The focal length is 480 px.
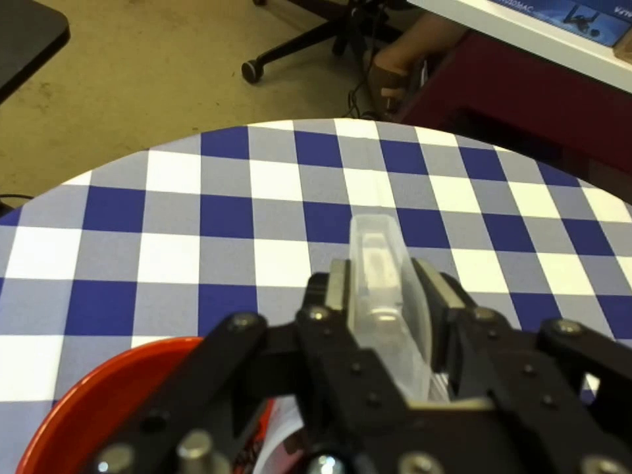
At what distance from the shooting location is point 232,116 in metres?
1.394

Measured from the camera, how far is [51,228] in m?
0.342

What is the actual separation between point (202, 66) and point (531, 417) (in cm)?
152.0

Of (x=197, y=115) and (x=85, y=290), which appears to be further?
(x=197, y=115)

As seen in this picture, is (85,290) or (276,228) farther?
(276,228)

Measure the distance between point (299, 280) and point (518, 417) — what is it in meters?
0.293

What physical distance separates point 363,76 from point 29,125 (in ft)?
3.176

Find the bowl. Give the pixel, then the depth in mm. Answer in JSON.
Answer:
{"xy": [97, 395], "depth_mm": 242}

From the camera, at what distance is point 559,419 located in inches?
3.52

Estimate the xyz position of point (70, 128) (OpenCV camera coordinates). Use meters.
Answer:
(-0.638, -0.281, 1.217)

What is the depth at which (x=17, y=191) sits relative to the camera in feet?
3.578

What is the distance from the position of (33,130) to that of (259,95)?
0.632 metres

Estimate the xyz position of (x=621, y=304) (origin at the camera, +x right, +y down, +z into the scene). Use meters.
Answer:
(0.275, 0.061, 0.456)

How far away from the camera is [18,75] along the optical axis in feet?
1.300

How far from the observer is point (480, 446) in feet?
0.296

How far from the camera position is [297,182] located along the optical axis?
42.9cm

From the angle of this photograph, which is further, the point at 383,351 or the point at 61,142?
the point at 61,142

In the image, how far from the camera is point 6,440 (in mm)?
273
